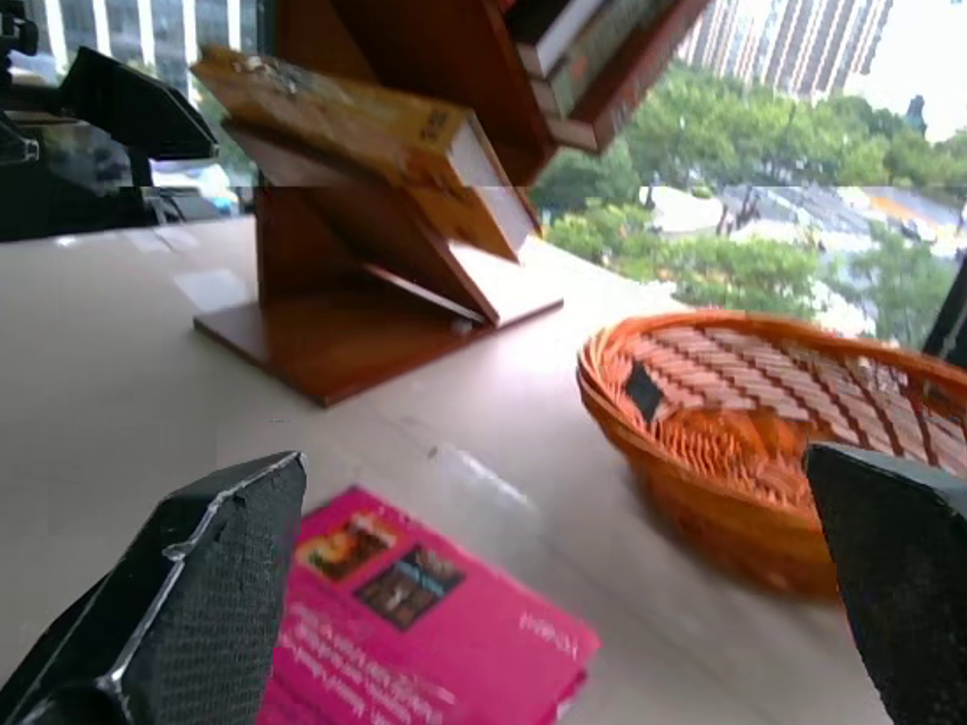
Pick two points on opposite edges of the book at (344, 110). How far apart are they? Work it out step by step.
Actual span ≈ 20.8 cm
Endpoints: (241, 53), (535, 216)
Span in pixels = sqrt((535 - 241)^2 + (216 - 53)^2) = 336 px
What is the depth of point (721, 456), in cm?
40.0
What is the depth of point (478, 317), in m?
0.562
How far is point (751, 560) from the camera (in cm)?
33.0
